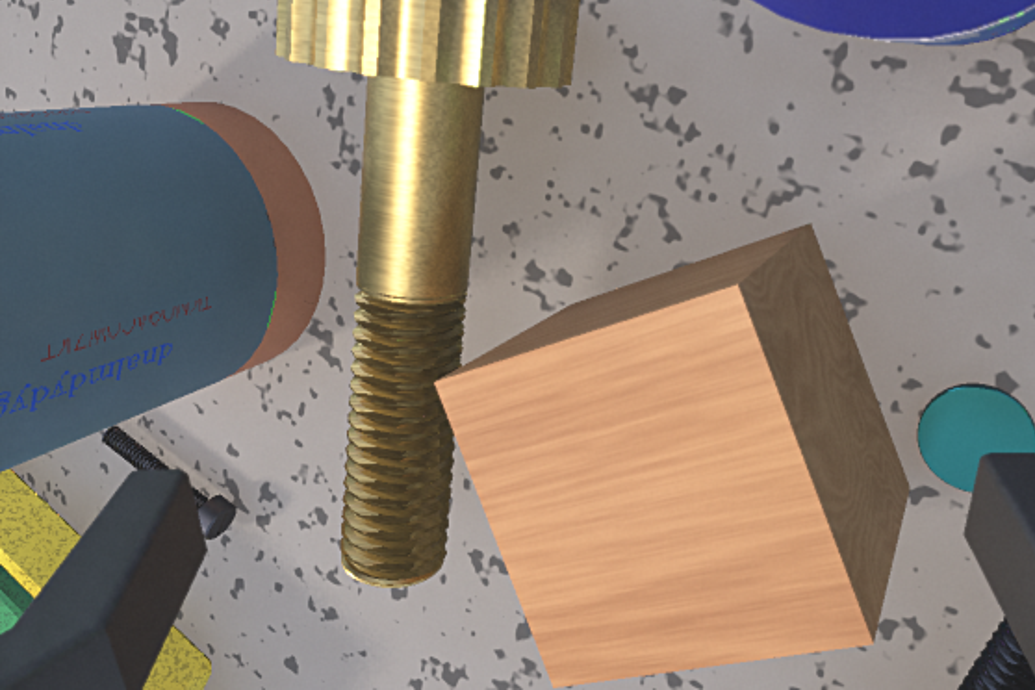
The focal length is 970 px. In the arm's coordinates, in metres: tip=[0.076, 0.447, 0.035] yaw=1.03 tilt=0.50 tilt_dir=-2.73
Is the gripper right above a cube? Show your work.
Cube: at (687, 468)
Going straight down, the gripper lands at: (681, 404)
Gap right in the image ~ 0.001 m
Gap up in the image ~ -0.009 m
Image right, in the arm's axes = (cos(yaw), sin(yaw)) = (cos(1.03), sin(1.03)) = (0.515, 0.857)
Image up, in the arm's axes = (-sin(yaw), cos(yaw)) = (-0.857, 0.515)
Move = gap right * image right + gap up * image up = 0.001 * (0.515, 0.857) + (-0.009) * (-0.857, 0.515) = (0.008, -0.004) m
New position = tip + move = (0.076, 0.447) + (0.008, -0.004) = (0.084, 0.443) m
Distance to move = sqrt(0.008**2 + (-0.004)**2) = 0.009 m
Lined up (within 0.02 m)? 0.009 < 0.02, so yes
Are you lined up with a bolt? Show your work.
Bolt: at (414, 217)
Going straight down, the gripper lands at: (681, 404)
Gap right in the image ~ -0.051 m
Gap up in the image ~ 0.019 m
Image right, in the arm's axes = (cos(yaw), sin(yaw)) = (cos(1.03), sin(1.03)) = (0.515, 0.857)
Image up, in the arm's axes = (-sin(yaw), cos(yaw)) = (-0.857, 0.515)
Move = gap right * image right + gap up * image up = -0.051 * (0.515, 0.857) + 0.019 * (-0.857, 0.515) = (-0.043, -0.034) m
New position = tip + move = (0.076, 0.447) + (-0.043, -0.034) = (0.033, 0.413) m
Distance to move = sqrt((-0.043)**2 + (-0.034)**2) = 0.055 m
Lined up (within 0.02 m)? 0.055 >= 0.02, so no
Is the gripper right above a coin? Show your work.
Coin: at (972, 431)
Going straight down, the gripper lands at: (681, 404)
Gap right in the image ~ 0.034 m
Gap up in the image ~ -0.017 m
Image right, in the arm's axes = (cos(yaw), sin(yaw)) = (cos(1.03), sin(1.03)) = (0.515, 0.857)
Image up, in the arm's axes = (-sin(yaw), cos(yaw)) = (-0.857, 0.515)
Move = gap right * image right + gap up * image up = 0.034 * (0.515, 0.857) + (-0.017) * (-0.857, 0.515) = (0.032, 0.020) m
New position = tip + move = (0.076, 0.447) + (0.032, 0.020) = (0.108, 0.467) m
Distance to move = sqrt(0.032**2 + 0.020**2) = 0.038 m
Lined up (within 0.02 m)? 0.038 >= 0.02, so no
